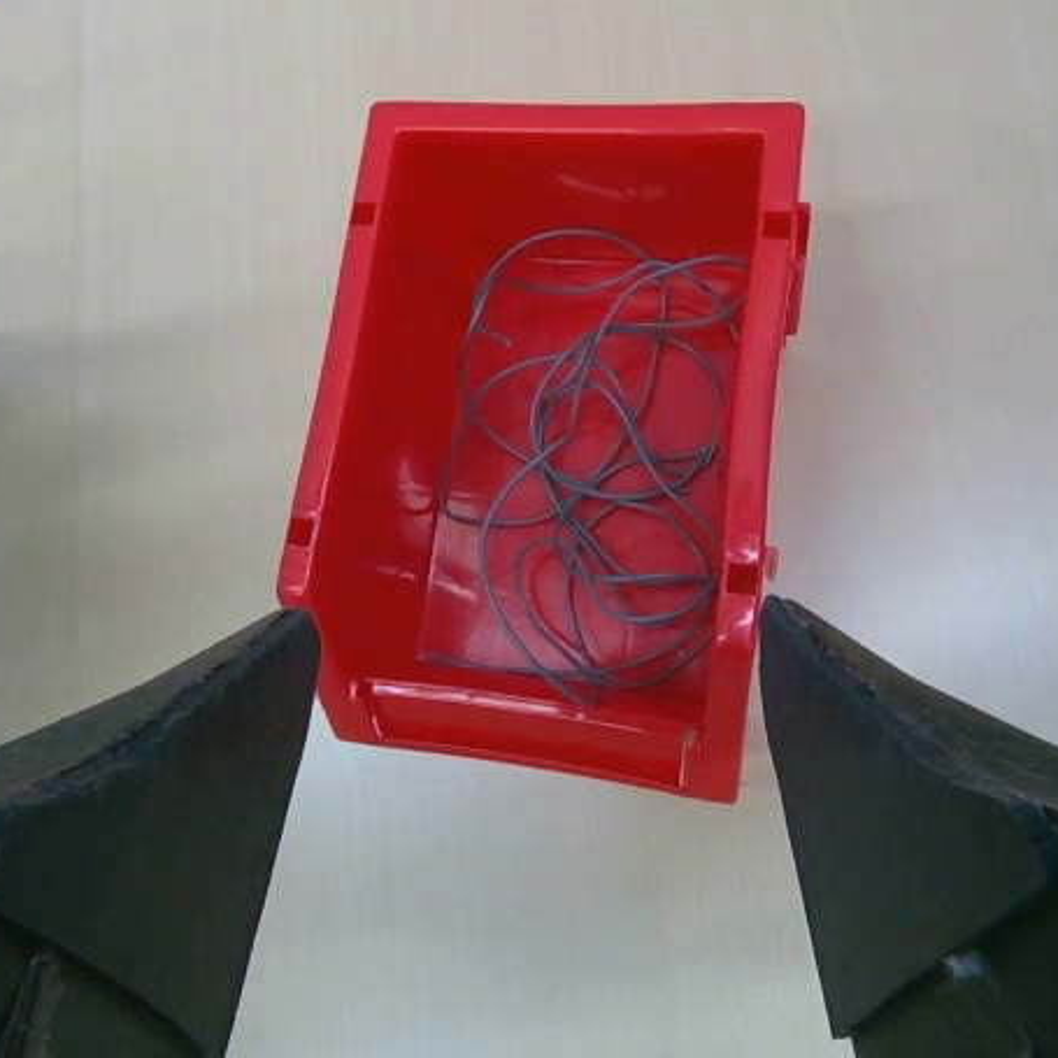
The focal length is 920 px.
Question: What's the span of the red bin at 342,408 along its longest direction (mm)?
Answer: 180 mm.

